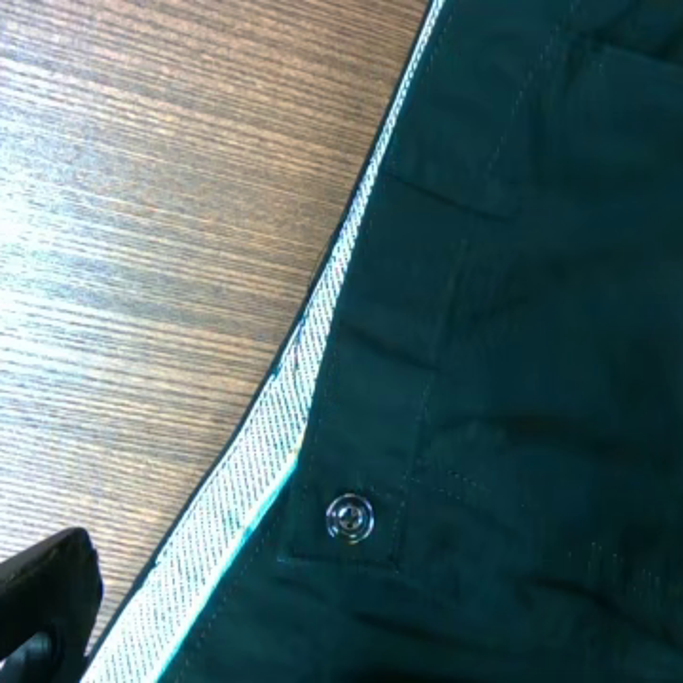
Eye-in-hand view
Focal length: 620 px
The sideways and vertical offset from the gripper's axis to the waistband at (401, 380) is 0.1 centimetres to the right and 2.4 centimetres down.
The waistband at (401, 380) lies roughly 10.3 centimetres from the fingertips.
